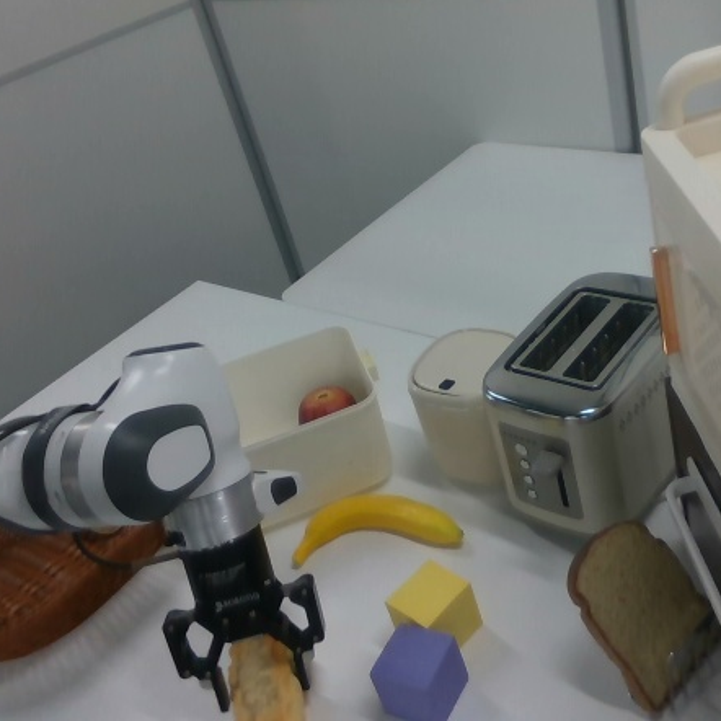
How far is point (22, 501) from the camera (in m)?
0.805
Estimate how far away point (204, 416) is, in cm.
86.1
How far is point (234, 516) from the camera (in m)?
0.880
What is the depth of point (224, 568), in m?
0.886
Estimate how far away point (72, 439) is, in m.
0.788
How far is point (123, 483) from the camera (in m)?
0.769
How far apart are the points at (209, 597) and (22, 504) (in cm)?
18.6
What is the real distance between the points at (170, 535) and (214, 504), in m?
0.051
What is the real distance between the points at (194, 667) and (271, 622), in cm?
8.8
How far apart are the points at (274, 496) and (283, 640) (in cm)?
13.5
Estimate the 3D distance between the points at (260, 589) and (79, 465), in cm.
22.9
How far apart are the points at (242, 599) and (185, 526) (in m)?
0.100
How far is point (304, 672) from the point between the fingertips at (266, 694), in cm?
4.6
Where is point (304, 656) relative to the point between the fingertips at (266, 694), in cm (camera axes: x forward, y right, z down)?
-1.0, 3.8, -3.9
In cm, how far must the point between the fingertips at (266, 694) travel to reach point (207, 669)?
6.4
